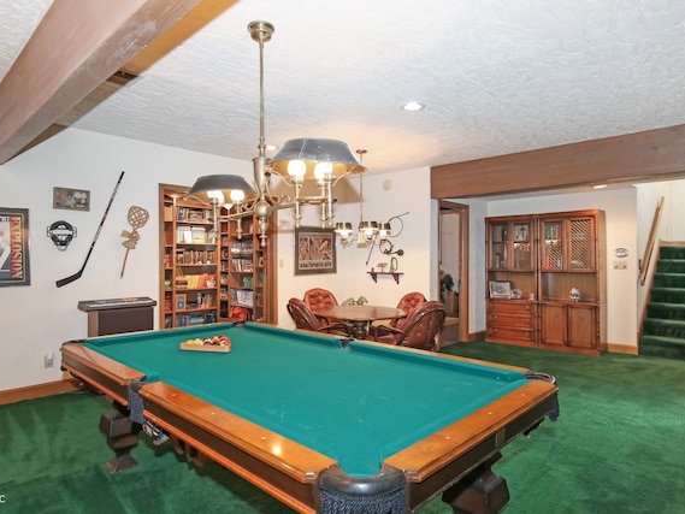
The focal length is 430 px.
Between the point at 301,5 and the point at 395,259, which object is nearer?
the point at 301,5

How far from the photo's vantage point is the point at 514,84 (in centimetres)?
308

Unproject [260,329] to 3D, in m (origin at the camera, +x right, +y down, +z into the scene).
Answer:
(-0.65, 0.57, 3.34)

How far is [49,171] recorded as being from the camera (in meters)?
3.92

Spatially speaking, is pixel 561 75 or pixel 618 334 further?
pixel 618 334

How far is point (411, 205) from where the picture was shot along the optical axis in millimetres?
6070

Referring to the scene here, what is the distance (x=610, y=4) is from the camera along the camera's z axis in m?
2.12

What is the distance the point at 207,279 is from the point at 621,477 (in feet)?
17.6

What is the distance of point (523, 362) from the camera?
542 cm

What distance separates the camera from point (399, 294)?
6197 millimetres

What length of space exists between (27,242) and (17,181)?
1.82ft

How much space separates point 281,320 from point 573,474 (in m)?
3.88

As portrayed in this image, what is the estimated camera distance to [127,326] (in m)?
4.08

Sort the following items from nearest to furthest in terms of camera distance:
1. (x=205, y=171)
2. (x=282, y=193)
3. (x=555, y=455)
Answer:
(x=555, y=455)
(x=205, y=171)
(x=282, y=193)

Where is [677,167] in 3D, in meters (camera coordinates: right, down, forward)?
(3.08, -0.82, 4.06)

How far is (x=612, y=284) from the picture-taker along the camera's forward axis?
6.26 m

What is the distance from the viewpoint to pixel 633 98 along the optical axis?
11.0ft

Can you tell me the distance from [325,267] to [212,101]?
3.47 m

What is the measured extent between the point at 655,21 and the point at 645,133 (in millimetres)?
2338

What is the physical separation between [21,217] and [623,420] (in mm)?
5444

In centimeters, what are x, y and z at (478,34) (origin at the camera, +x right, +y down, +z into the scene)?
(75, -123, 239)

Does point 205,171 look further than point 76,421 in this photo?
Yes

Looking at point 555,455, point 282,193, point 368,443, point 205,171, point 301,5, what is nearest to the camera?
point 368,443
